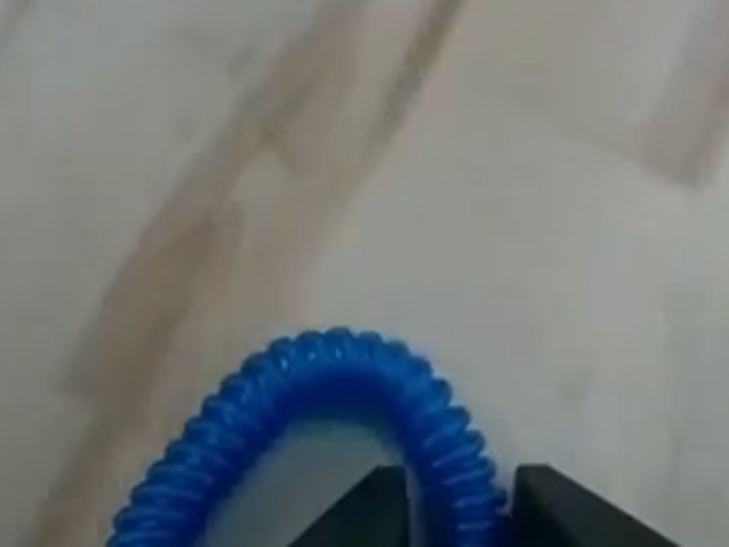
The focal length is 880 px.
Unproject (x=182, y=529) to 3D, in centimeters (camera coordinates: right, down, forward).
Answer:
(-2.1, 3.0, 10.2)

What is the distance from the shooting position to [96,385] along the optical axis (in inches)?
4.42

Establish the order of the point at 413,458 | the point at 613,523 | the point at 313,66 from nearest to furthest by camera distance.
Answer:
the point at 613,523, the point at 413,458, the point at 313,66

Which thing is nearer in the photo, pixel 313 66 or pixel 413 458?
pixel 413 458

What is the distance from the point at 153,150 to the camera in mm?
124

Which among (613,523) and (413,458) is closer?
(613,523)

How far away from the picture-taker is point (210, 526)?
0.352ft

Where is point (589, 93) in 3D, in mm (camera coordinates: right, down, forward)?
(33, -26, 129)

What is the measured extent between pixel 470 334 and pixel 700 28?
60mm

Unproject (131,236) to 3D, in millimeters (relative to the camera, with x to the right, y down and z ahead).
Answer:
(-31, -5, 119)

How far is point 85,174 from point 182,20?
27 millimetres

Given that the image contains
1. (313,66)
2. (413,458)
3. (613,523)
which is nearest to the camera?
(613,523)

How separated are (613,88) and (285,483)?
2.90 inches

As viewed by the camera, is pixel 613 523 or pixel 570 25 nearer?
pixel 613 523

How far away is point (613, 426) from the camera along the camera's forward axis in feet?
0.37

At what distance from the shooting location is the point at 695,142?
127 millimetres

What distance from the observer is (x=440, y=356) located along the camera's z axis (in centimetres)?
11.6

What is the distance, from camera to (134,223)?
12.0cm

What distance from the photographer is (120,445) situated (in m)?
0.11

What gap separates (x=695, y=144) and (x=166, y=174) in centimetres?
7.5

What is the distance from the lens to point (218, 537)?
10.7 centimetres

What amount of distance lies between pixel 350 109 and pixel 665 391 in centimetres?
5.8

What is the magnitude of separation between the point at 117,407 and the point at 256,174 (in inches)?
1.44
